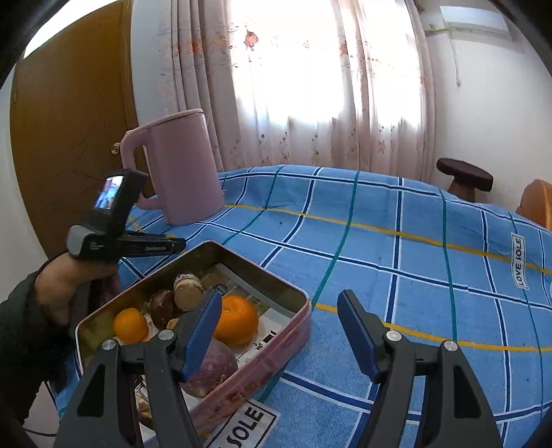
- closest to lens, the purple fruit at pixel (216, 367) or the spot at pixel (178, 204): The purple fruit at pixel (216, 367)
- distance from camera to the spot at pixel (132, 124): 744 millimetres
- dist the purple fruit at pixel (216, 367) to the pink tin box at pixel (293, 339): 61 millimetres
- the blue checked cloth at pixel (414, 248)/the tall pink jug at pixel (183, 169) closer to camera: The blue checked cloth
